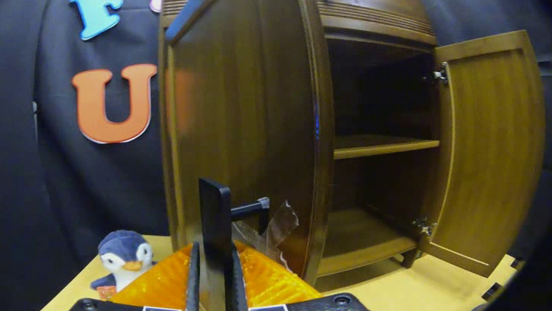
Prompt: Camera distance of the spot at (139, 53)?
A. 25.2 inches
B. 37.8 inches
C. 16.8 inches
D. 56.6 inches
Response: A

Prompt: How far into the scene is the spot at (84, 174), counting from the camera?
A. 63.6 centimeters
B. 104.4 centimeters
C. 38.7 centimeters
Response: A

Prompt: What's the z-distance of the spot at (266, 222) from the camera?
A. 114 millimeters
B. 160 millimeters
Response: B

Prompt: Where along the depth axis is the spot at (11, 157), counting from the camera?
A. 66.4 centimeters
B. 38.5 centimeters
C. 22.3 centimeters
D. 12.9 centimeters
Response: B

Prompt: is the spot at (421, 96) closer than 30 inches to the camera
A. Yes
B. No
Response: A

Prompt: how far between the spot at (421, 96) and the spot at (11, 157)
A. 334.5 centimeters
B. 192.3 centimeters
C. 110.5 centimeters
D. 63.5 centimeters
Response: C

